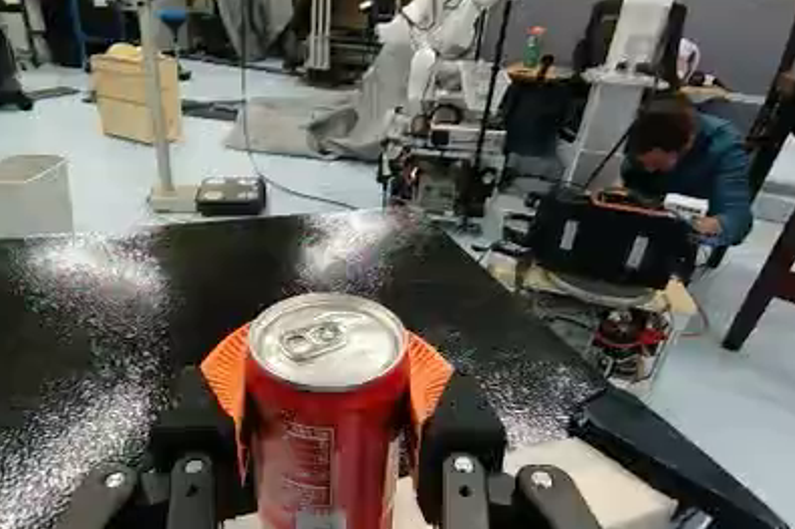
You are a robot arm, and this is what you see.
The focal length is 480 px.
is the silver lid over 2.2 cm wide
Yes.

